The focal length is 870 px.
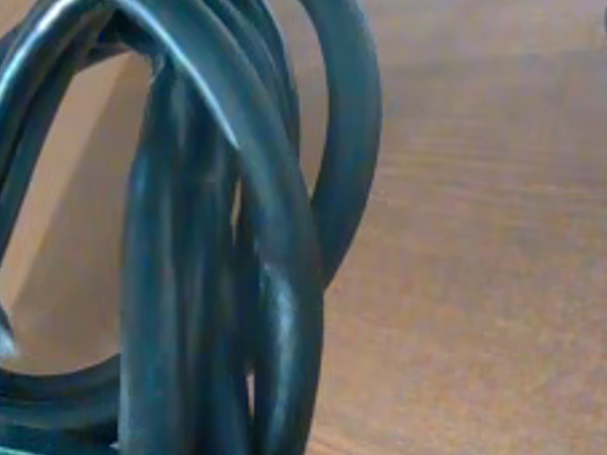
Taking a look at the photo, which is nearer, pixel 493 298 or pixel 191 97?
pixel 191 97

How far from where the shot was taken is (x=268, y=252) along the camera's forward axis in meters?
0.09

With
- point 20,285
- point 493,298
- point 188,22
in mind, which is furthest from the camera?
point 20,285

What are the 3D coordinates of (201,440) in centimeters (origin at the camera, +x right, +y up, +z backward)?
(-1.0, -2.1, -8.4)

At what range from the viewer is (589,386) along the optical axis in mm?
396

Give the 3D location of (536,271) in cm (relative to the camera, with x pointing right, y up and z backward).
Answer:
(11.5, -2.3, -44.8)

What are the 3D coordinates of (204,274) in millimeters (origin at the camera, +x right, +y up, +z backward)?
(-10, -5, -87)

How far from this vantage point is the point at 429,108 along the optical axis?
568mm

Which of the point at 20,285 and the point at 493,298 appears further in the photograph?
the point at 20,285

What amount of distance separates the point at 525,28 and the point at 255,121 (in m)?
0.48

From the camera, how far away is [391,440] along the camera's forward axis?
46.2cm

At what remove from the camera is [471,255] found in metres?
0.48

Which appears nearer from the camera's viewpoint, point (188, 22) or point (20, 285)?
point (188, 22)

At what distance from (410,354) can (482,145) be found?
5.09 inches

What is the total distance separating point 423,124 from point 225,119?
1.600 ft

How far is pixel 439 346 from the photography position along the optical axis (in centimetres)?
47.0

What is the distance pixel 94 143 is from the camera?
954 millimetres

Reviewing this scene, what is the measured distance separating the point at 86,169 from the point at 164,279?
884 mm

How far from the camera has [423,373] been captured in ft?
1.54

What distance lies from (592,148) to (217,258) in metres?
0.40

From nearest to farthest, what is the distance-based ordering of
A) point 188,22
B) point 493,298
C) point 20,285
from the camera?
1. point 188,22
2. point 493,298
3. point 20,285

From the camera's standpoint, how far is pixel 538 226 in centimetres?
46.1

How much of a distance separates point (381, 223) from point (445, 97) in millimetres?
88
